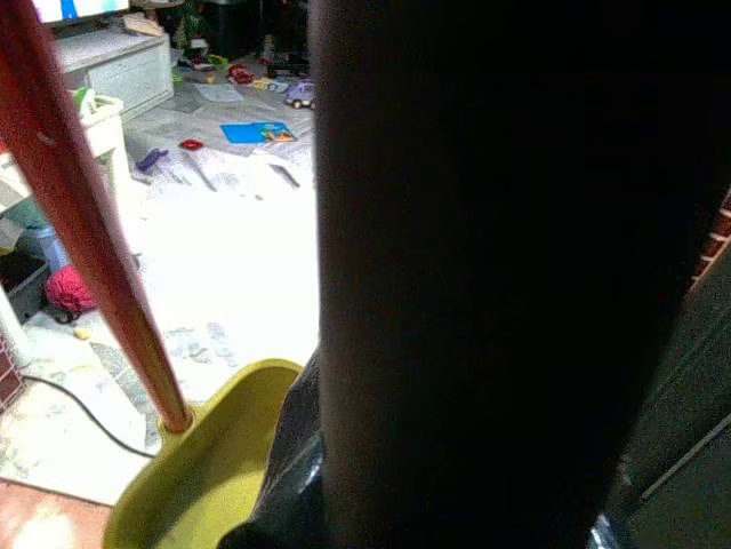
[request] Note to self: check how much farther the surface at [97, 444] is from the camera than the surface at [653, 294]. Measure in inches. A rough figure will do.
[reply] 30 in
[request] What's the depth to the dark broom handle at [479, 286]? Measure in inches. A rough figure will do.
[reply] 2 in
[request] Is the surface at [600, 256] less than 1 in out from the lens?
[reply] no
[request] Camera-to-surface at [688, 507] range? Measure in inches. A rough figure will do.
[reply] 20 in
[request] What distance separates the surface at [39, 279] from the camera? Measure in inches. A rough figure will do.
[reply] 39 in
